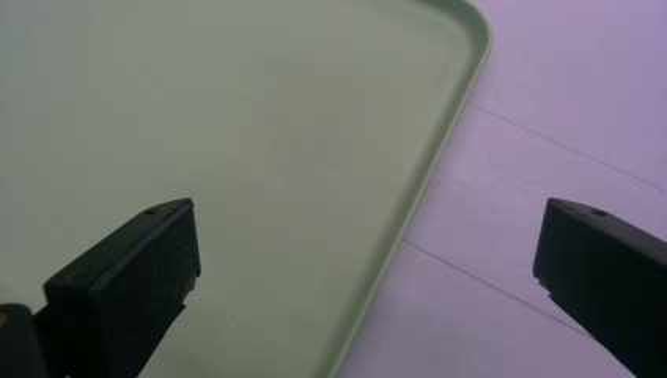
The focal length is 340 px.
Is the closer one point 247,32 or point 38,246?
point 38,246

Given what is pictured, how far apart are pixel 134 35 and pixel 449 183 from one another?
0.209 metres

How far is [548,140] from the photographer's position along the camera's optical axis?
184 millimetres

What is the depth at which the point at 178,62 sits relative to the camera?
204 millimetres

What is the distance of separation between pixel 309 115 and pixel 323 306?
0.100 m

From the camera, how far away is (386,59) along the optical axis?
0.201 meters

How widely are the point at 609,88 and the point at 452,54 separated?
9.2 cm

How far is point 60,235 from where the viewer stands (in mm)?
165

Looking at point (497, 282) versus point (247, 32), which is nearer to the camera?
point (497, 282)

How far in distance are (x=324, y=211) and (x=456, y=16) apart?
146 mm

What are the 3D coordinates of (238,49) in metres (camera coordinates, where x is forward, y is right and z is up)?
(0.206, -0.057, 0.085)

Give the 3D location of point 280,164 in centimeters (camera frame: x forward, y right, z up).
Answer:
(18.0, -2.7, 1.3)

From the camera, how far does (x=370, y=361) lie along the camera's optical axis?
14.5cm

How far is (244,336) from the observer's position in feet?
0.494

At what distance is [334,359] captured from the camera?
0.143m

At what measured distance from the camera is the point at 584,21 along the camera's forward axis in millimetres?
214

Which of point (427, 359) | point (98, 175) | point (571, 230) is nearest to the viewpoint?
point (571, 230)
